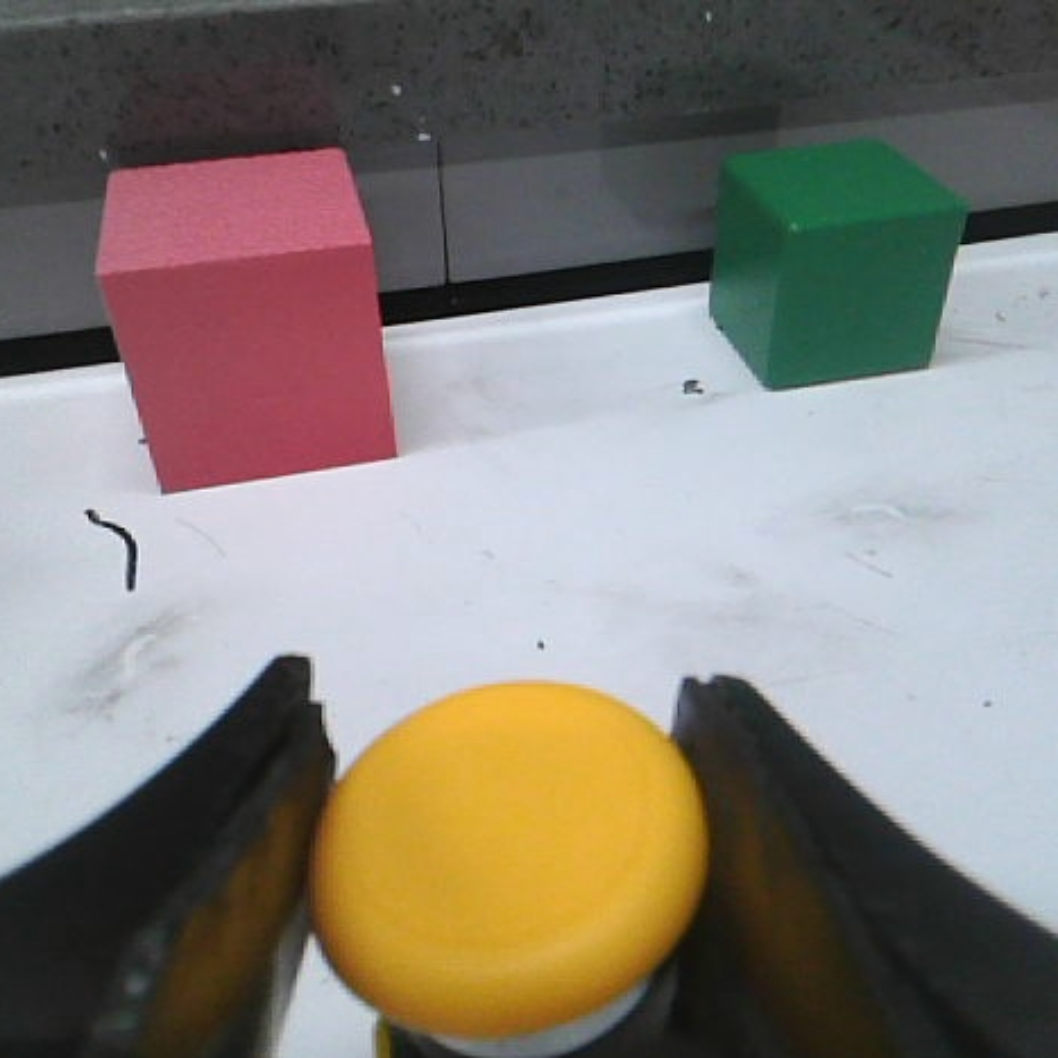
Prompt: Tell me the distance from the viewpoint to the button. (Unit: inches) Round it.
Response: 4 inches from the camera.

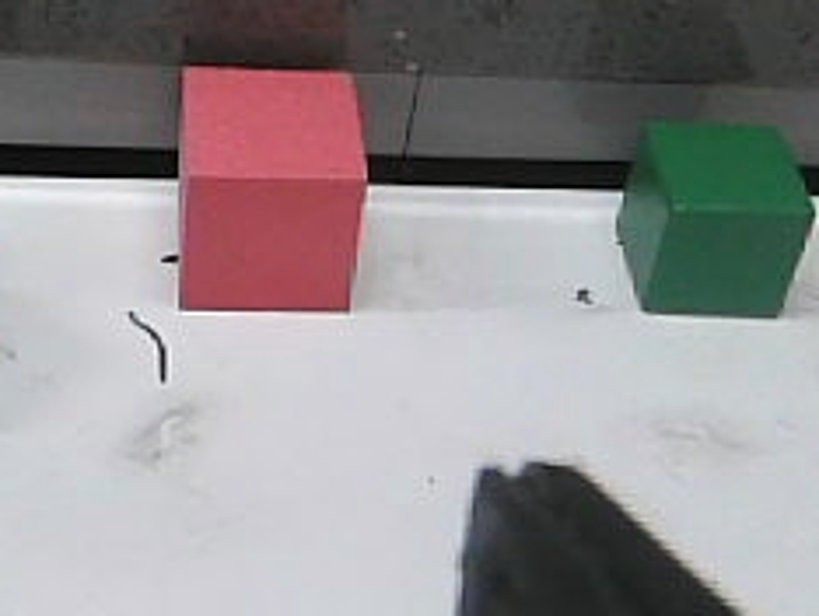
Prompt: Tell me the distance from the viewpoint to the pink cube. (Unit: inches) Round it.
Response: 22 inches from the camera.

